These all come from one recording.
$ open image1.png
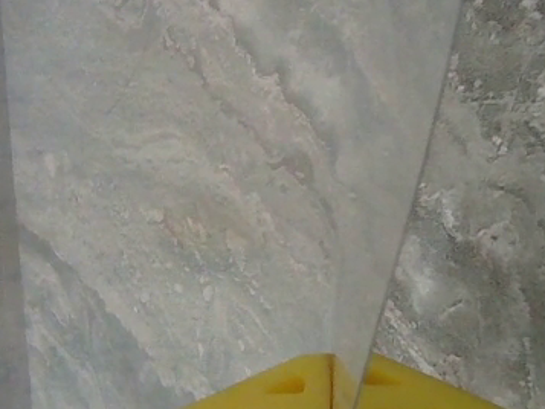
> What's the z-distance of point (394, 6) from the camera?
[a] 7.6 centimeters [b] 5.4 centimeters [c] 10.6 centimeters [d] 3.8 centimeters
[c]
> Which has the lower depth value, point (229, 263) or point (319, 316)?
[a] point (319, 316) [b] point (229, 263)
[a]
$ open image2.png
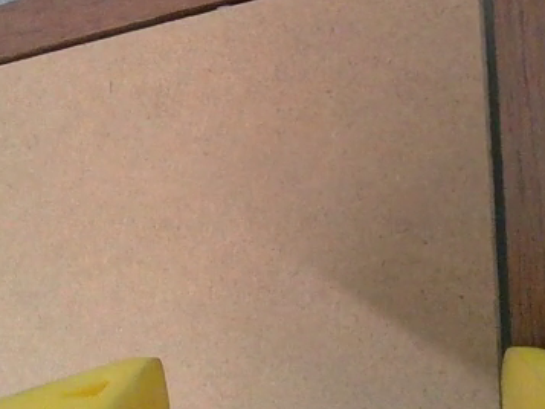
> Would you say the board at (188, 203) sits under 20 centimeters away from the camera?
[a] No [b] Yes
[b]
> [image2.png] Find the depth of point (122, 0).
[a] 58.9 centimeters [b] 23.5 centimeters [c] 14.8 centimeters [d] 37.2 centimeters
[c]
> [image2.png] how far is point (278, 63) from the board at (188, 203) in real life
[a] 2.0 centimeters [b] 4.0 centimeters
[b]
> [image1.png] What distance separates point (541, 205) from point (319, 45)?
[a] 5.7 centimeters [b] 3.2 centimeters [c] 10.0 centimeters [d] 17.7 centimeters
[a]
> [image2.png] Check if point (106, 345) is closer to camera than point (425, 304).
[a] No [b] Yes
[a]
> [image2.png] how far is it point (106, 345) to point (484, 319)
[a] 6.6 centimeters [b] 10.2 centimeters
[b]
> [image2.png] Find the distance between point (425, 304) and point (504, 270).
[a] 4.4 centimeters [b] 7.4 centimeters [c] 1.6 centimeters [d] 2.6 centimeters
[c]
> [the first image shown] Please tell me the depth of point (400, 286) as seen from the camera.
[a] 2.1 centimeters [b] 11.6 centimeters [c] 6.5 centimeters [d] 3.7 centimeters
[b]
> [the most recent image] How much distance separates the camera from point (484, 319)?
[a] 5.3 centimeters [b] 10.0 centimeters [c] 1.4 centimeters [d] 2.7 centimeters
[b]
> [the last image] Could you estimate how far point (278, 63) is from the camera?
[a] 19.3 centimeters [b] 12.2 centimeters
[b]
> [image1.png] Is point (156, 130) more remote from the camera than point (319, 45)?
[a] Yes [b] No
[a]
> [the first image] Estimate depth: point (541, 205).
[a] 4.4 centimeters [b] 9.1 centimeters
[b]
